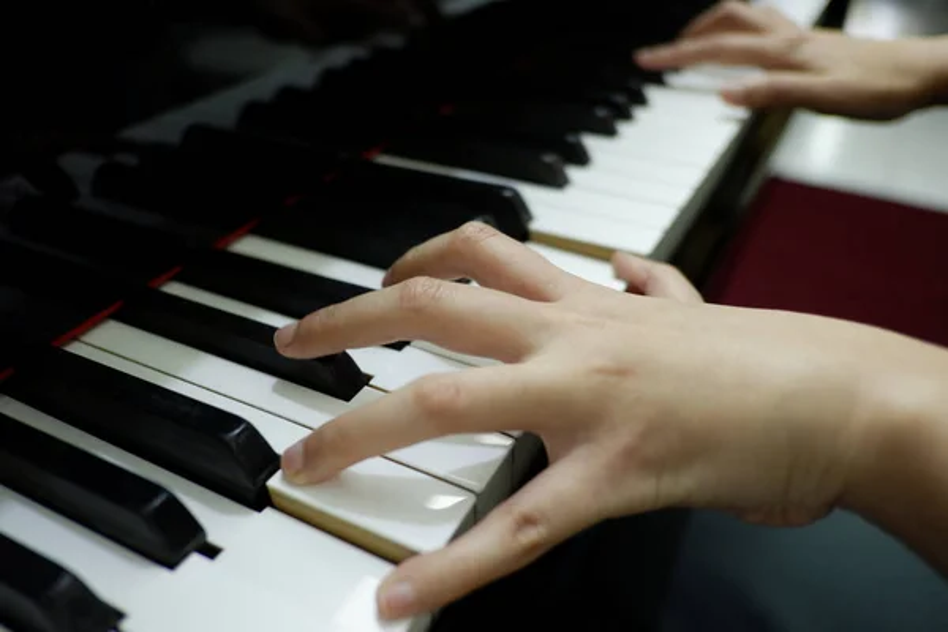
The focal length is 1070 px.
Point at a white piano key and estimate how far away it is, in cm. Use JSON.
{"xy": [310, 410], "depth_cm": 29.6}
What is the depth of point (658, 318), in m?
0.282
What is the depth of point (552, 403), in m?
0.261
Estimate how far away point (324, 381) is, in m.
0.300
